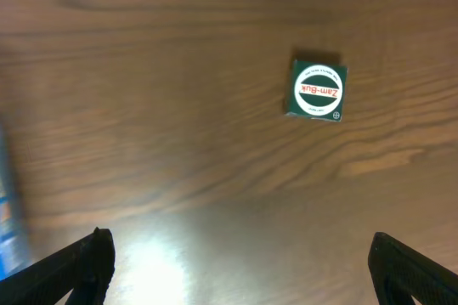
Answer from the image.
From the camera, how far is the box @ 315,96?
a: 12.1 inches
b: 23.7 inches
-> a
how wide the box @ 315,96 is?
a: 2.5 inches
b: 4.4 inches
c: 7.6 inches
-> a
